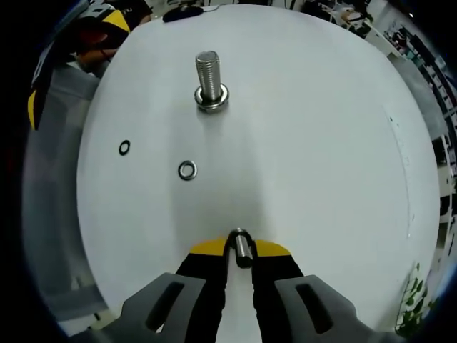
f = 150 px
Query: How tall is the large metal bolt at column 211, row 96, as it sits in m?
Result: 0.065
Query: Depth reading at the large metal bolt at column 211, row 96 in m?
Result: 0.132
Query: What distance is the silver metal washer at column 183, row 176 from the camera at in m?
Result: 0.138
